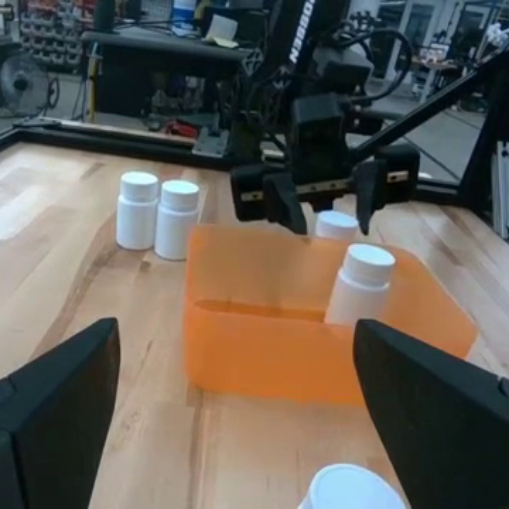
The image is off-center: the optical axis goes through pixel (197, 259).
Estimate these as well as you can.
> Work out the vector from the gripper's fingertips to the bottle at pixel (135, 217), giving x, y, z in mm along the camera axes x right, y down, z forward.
[-70, -59, 330]
